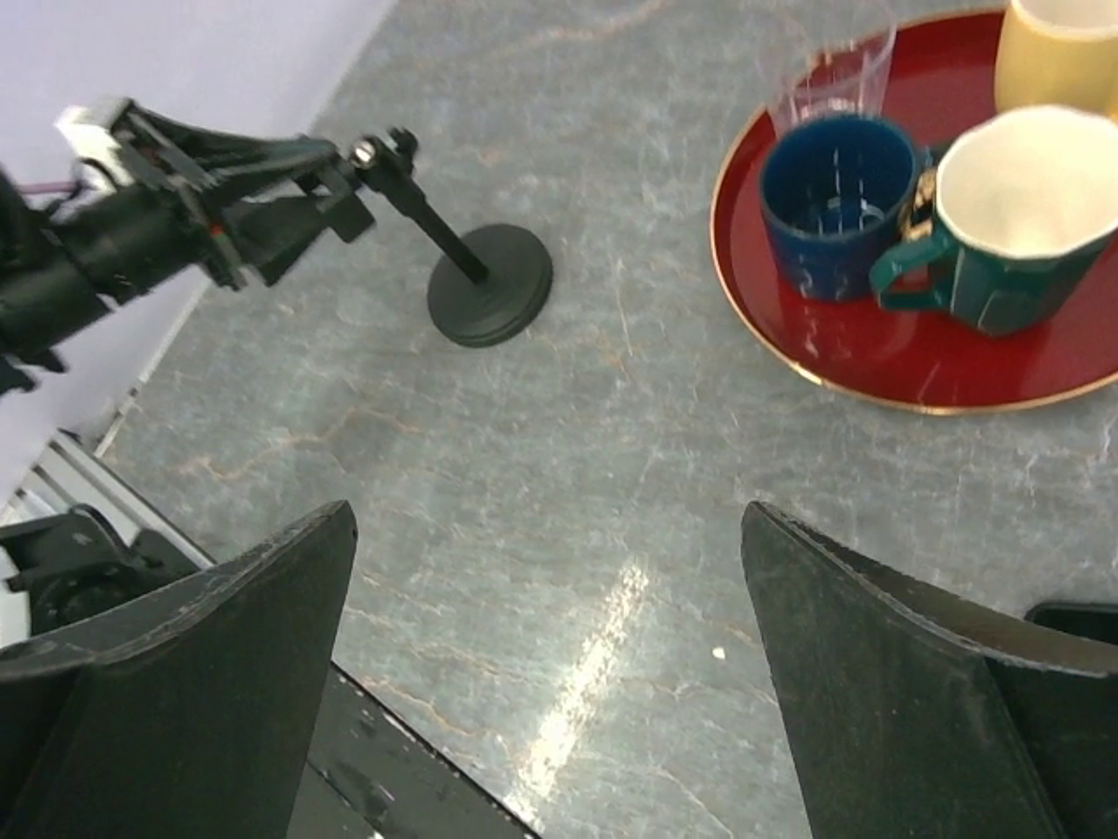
Q1. Looking at the picture, what's the actual width of the blue mug at [841, 175] in centimetres?
A1. 8.7 cm.

Q2. What distance is the blue mug at [841, 175] from the camera at in centimetres?
A2. 43.4 cm.

